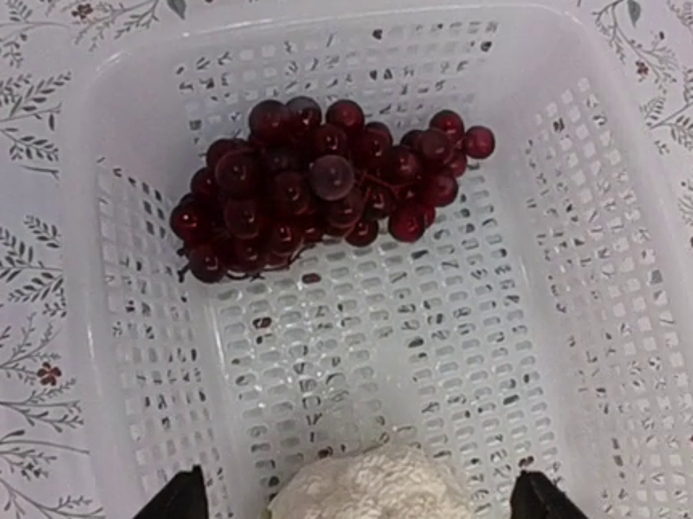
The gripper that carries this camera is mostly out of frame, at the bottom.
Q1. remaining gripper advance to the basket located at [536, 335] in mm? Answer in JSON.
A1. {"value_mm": 191}

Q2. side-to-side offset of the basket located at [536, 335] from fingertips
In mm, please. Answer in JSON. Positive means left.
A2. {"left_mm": -105}

